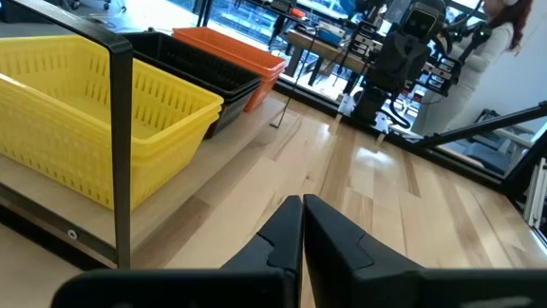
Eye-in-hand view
(1) Find out if the point at (x=300, y=7) is farther than 370 cm from the camera
Return JSON.
Solution: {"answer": false}
(2) Find out if the point at (x=542, y=115) is farther than 150 cm from the camera
Return JSON.
Solution: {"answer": false}
(3) Find out if the point at (x=398, y=204) is farther than 70 cm from the camera
Return JSON.
Solution: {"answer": false}
